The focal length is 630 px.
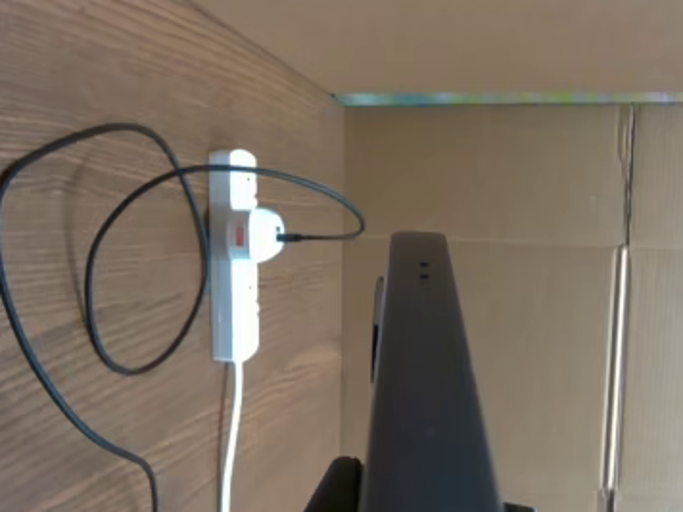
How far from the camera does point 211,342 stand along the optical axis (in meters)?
0.616

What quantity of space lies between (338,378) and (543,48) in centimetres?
59.1

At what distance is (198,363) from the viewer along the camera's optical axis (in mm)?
590

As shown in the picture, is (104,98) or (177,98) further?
(177,98)

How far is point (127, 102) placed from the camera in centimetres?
48.2

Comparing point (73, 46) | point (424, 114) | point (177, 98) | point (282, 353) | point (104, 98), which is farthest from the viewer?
point (424, 114)

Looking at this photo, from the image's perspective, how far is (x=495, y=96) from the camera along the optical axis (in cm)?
92.6

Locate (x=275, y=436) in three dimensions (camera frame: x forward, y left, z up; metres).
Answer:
(0.771, 0.080, -0.222)

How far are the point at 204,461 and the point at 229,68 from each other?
387 millimetres

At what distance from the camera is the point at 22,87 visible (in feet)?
1.267

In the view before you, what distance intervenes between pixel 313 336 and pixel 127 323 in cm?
43.2

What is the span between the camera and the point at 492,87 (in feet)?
2.859

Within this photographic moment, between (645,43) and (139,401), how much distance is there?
595 mm

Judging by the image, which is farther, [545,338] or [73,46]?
[545,338]

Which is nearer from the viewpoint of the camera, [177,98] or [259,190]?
[177,98]

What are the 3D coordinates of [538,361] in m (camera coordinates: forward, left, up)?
(0.953, -0.308, -0.165)

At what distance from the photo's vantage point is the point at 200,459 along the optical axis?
23.51 inches

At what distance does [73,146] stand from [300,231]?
427 millimetres

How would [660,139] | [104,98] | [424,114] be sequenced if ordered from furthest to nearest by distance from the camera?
[424,114] > [660,139] > [104,98]

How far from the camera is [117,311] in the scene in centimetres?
47.7

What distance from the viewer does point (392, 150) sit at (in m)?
1.006

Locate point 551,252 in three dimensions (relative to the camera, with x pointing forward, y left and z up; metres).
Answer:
(0.938, -0.323, 0.006)

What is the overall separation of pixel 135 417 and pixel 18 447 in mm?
119
